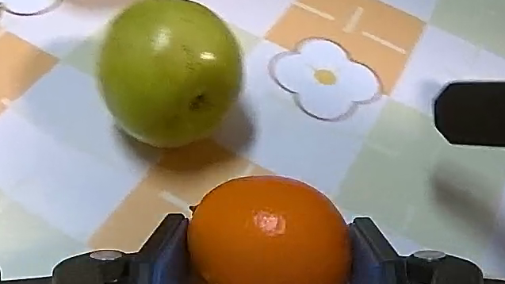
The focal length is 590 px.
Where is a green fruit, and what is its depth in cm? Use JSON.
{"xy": [170, 63], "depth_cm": 17.0}
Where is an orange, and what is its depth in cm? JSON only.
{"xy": [268, 241], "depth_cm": 14.0}
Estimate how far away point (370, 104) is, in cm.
22.5
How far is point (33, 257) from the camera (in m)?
0.160
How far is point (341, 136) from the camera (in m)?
0.212
